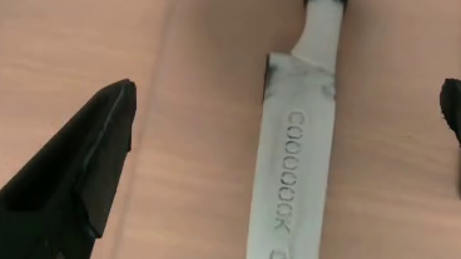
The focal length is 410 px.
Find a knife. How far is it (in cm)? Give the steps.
Pixel: (293, 187)
Edges: (263, 100), (335, 108)
Size in the image = √((335 − 263)² + (108 − 100)²) = 72 px
Real size ≈ 3.9 cm
Depth = focal length × real size ÷ size in the image = 410 × 3.9 ÷ 72 = 22.2 cm
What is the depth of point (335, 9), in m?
0.225
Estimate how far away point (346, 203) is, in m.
0.219
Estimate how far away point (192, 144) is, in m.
0.230
